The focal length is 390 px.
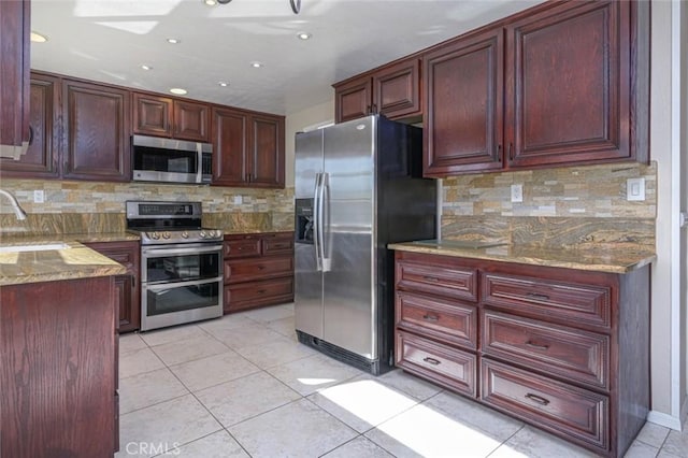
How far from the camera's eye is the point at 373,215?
8.27 feet

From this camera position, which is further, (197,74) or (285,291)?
(285,291)

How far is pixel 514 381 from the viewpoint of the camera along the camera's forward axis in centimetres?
198

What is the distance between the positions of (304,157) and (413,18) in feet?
4.07

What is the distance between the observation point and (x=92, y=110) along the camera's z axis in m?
3.45

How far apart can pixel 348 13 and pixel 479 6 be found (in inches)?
28.8

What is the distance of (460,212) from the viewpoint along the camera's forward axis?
288 cm

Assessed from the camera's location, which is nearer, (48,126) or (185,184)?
(48,126)

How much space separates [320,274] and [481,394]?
1.34 meters

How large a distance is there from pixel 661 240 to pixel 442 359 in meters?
1.29

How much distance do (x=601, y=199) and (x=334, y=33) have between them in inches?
74.3

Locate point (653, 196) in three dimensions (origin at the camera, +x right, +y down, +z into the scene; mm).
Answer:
(1581, -168, 1991)

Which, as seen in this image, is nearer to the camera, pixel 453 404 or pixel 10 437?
pixel 10 437

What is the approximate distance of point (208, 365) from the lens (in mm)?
2748

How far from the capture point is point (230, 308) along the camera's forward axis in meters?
4.01

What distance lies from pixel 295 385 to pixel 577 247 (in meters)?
1.89

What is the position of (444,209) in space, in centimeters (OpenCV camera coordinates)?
(77, -15, 298)

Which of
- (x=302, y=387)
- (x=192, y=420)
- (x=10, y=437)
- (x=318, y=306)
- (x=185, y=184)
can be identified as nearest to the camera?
(x=10, y=437)

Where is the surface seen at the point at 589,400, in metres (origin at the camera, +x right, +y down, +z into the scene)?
(1.09, 0.76, 1.72)

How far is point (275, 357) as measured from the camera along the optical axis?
2898mm

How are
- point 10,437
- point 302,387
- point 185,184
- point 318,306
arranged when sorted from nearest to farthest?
point 10,437 < point 302,387 < point 318,306 < point 185,184

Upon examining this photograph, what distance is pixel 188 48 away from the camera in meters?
2.75

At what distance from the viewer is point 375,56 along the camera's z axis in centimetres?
284
